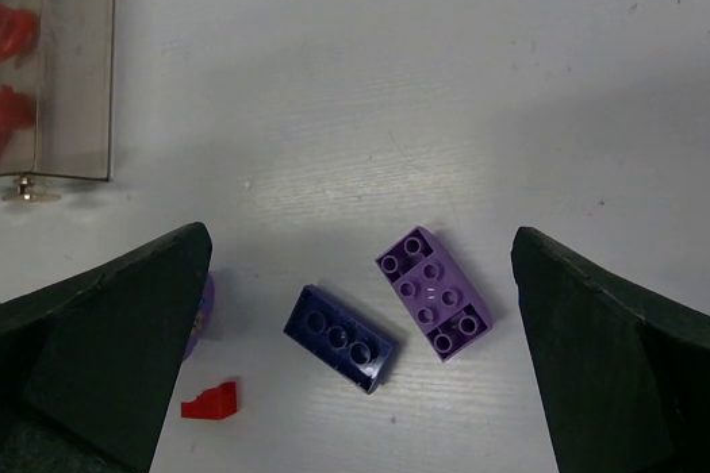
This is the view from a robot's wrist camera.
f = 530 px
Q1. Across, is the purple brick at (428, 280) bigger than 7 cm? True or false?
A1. False.

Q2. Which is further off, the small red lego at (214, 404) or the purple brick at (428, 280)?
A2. small red lego

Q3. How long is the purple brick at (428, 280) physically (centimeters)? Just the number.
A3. 6.4

